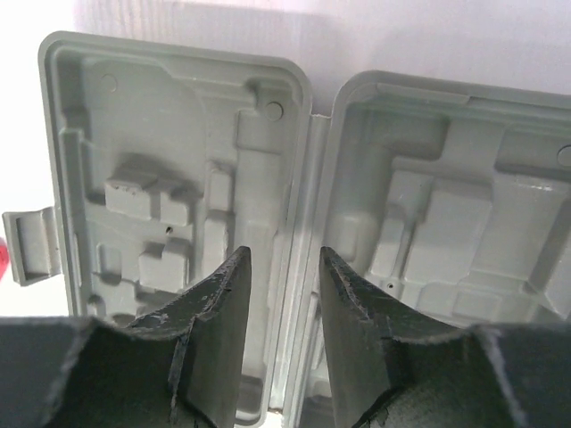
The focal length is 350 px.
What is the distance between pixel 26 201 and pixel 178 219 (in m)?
0.110

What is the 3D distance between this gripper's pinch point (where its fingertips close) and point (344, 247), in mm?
35

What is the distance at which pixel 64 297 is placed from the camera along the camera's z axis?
0.230m

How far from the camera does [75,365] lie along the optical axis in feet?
0.103

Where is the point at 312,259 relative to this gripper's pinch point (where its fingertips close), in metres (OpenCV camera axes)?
(0.013, 0.005, 0.015)

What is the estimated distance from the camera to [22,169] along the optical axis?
7.96 inches

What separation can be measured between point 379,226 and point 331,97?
0.063 m

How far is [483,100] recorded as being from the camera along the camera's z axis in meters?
0.131

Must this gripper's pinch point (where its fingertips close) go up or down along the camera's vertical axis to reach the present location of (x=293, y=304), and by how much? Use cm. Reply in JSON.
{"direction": "down", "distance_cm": 2.9}

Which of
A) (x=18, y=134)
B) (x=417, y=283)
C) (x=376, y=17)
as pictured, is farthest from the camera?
(x=18, y=134)

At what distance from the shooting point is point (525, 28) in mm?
137

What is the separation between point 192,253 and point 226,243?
0.023 meters

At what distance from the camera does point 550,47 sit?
5.44 inches

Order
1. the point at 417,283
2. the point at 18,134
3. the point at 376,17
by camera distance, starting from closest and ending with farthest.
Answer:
the point at 376,17
the point at 417,283
the point at 18,134

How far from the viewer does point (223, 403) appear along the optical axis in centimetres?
7.5

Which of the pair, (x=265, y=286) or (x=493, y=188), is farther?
(x=265, y=286)

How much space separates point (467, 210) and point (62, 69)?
193 millimetres

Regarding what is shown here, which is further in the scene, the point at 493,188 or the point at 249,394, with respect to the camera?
the point at 249,394

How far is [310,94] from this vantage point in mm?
138

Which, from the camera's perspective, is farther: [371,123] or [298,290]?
[298,290]

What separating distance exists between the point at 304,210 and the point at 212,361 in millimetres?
100

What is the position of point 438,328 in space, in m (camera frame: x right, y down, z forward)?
(0.029, 0.022, 0.067)

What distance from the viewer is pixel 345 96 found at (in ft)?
0.446

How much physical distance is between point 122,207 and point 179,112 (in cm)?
5.7

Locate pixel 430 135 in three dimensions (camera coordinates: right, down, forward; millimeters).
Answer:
(59, -33, 144)

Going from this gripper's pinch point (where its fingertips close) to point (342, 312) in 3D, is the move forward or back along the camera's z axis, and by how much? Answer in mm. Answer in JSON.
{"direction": "back", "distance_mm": 66}

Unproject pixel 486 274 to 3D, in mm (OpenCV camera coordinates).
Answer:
(92, 28, 160)
